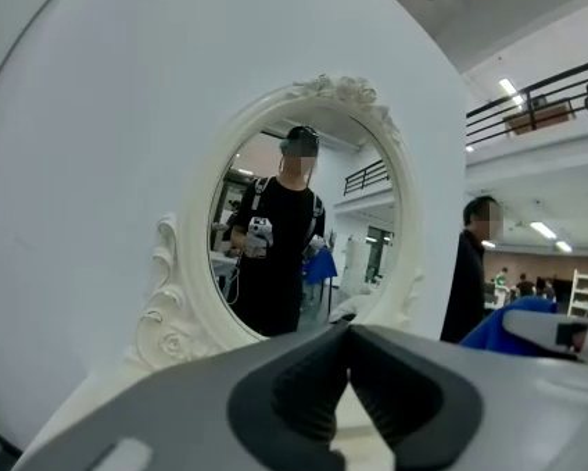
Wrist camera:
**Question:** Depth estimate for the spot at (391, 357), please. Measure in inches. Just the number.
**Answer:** 2.8

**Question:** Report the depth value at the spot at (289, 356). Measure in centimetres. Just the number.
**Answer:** 7.7

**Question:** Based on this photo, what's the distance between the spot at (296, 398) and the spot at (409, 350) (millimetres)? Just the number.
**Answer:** 48

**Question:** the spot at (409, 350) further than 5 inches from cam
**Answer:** No

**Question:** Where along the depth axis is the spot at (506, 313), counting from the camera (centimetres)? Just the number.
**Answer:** 13.4

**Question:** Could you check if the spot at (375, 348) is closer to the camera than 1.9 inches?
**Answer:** No

